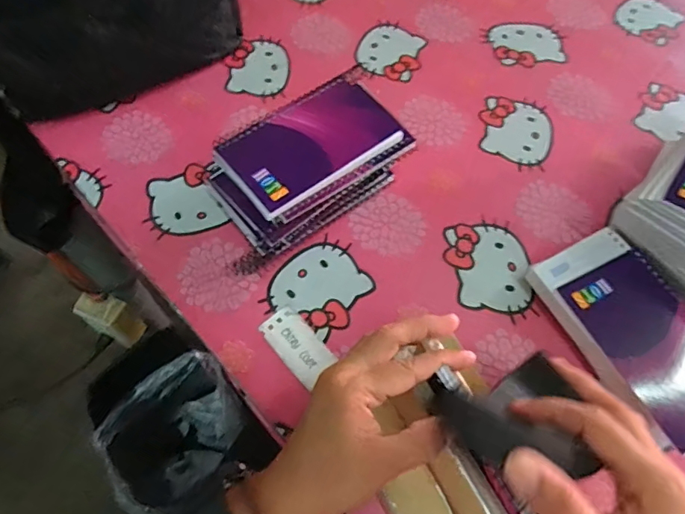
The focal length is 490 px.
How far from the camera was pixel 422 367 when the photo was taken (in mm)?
279

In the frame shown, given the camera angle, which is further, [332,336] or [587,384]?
[332,336]

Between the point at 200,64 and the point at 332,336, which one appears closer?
the point at 332,336

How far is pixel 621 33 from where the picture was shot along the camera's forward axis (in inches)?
22.08

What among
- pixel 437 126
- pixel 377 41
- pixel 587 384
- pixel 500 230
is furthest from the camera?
pixel 377 41

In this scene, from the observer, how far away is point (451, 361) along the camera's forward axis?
28.4cm

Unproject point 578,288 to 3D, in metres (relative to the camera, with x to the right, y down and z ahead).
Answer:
(0.178, 0.024, 0.367)

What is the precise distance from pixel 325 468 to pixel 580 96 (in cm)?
45.7

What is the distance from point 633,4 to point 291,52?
41.8cm

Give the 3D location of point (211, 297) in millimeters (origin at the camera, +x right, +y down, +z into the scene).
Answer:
(-106, 33, 396)

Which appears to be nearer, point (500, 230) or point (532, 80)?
point (500, 230)

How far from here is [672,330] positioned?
0.353 m

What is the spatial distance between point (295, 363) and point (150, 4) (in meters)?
0.332

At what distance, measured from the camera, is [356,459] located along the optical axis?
10.11 inches

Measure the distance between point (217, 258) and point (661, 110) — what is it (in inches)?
18.45

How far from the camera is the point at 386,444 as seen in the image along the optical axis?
0.857 ft

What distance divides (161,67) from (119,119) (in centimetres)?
6.7

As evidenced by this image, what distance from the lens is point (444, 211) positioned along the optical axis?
1.443 ft

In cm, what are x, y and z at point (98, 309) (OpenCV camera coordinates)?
(-40.3, 8.7, 80.3)

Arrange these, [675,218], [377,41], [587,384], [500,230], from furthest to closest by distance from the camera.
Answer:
1. [377,41]
2. [500,230]
3. [675,218]
4. [587,384]

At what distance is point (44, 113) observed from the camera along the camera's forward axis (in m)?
0.457

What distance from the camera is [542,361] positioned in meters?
0.300

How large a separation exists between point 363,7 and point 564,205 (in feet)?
1.073
